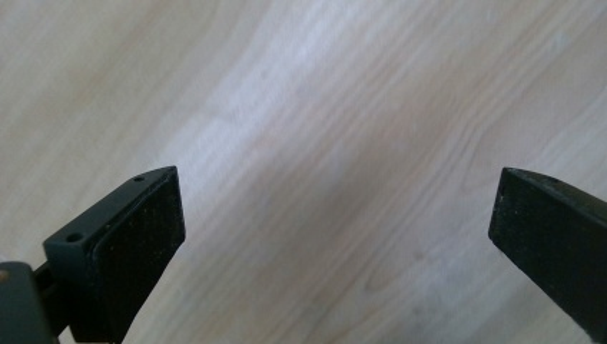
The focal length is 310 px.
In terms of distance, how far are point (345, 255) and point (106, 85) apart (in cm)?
12.9

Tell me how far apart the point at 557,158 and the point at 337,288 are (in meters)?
0.105

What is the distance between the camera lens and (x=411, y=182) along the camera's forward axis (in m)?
0.129

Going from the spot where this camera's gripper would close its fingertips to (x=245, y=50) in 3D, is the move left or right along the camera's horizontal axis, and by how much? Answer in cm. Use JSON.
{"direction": "left", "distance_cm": 3.4}

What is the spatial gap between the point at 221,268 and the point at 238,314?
0.023 meters

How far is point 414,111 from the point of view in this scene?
12.6 cm

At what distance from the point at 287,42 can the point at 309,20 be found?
0.013 m

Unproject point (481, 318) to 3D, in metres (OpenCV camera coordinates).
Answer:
(0.077, 0.063, 0.133)

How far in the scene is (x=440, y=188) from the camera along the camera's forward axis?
0.421 ft

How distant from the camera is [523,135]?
0.405 feet

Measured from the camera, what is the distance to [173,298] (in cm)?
14.2

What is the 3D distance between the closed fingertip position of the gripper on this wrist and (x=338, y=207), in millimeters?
25

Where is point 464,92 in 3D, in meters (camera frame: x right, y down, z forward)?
(0.064, -0.032, 0.124)

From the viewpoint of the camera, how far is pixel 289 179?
133 mm

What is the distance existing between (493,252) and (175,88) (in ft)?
0.498

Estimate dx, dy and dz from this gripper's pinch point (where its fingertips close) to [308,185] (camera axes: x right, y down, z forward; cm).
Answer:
(-0.8, 0.4, 2.1)

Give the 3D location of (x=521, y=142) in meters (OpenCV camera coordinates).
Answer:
(0.088, -0.012, 0.124)

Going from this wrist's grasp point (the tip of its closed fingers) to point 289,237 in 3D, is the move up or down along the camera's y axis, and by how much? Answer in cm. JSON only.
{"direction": "down", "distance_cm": 2.6}

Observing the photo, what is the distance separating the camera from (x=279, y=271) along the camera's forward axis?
0.450ft

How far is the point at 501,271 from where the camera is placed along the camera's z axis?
130mm

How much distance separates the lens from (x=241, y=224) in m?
0.137

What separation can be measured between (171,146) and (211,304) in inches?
2.88
